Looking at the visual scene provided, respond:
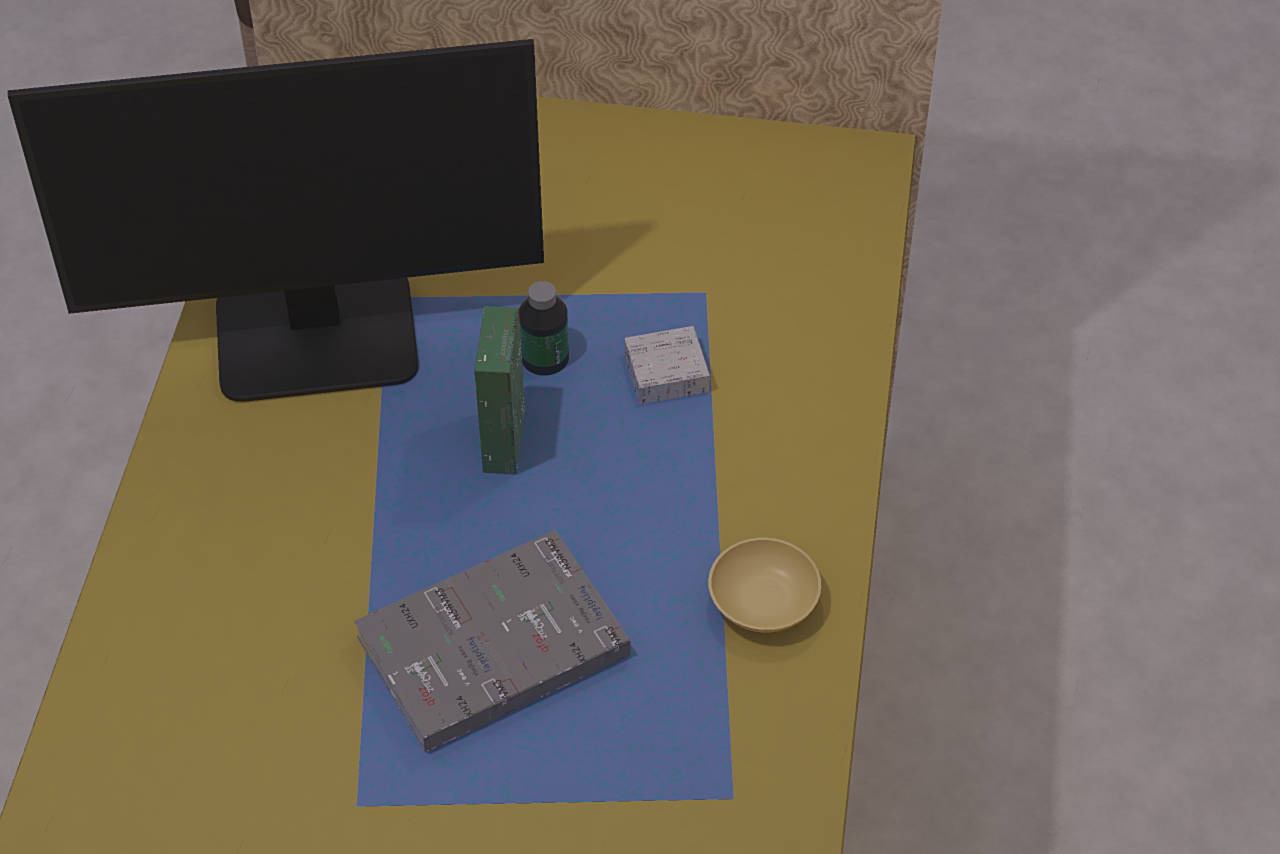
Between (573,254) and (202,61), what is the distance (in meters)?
1.395

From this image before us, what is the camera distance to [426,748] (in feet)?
7.608

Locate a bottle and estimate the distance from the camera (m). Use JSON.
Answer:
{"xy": [544, 330], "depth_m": 2.570}

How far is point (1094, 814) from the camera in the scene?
3022 mm

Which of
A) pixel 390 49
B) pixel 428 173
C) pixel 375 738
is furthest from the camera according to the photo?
pixel 390 49

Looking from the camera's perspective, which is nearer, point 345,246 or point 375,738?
point 375,738

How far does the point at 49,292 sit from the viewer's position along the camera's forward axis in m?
3.589

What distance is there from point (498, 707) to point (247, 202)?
0.598m

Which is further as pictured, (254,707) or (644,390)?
(644,390)

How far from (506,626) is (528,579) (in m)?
0.061

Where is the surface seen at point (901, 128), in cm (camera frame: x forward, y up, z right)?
(286.6, 36.2, 31.7)

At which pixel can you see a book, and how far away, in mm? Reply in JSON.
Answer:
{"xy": [491, 639], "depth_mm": 2375}

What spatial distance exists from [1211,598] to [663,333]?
1.025 m

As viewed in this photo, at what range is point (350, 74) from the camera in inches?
93.13

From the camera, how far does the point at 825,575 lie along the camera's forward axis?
8.065 feet

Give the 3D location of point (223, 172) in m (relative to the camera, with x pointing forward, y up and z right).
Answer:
(2.443, 0.263, -0.430)

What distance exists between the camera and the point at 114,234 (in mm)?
2489

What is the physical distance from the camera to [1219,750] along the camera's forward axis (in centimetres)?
308.2

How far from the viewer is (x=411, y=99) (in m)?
2.403
